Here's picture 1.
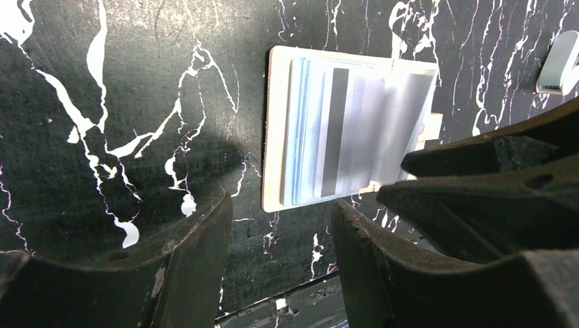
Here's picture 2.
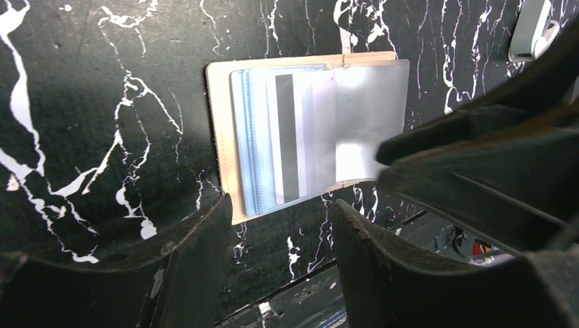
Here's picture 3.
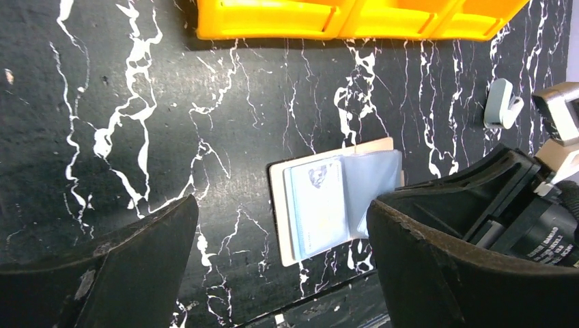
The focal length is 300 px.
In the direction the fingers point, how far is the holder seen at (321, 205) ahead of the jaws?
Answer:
approx. 7.7 cm
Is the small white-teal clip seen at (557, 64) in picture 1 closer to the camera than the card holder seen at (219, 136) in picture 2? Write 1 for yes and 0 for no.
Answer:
0
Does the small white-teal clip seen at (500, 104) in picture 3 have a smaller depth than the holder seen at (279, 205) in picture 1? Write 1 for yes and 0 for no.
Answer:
0
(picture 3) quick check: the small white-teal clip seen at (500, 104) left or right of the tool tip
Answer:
right
